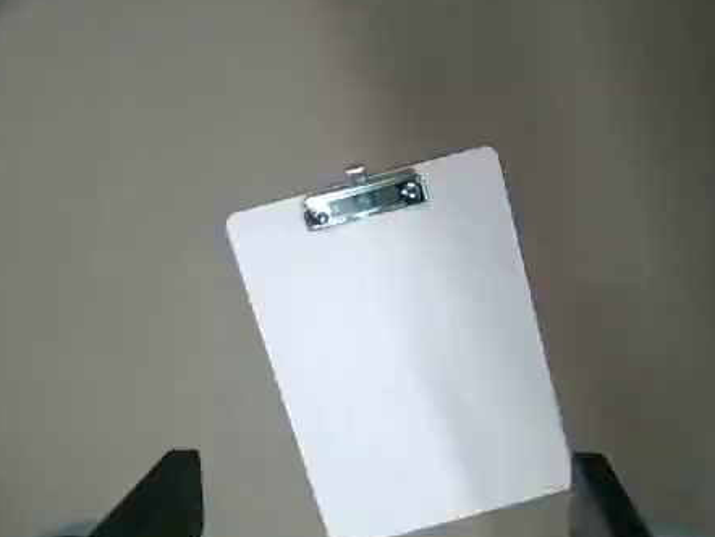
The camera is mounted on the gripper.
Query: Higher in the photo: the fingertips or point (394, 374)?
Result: point (394, 374)
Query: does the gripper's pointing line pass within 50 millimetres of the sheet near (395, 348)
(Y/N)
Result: N
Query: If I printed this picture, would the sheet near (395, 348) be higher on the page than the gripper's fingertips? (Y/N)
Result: Y
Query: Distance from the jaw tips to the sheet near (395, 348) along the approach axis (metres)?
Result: 0.364
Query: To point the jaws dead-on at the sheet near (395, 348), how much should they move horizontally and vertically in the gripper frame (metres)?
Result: 0.021 left; 0.070 down
